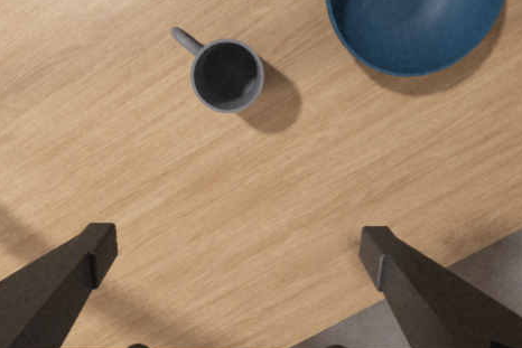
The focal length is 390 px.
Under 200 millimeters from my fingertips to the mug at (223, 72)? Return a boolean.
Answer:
false
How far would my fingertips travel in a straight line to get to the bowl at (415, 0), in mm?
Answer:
About 389 millimeters straight-line.
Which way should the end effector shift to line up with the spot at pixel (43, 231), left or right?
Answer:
From what I can see, left.
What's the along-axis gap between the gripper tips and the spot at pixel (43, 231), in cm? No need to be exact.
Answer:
Still 32 centimeters.
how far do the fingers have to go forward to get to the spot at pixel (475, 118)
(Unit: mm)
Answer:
Around 322 millimeters forward.
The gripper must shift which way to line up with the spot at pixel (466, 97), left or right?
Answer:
Right!
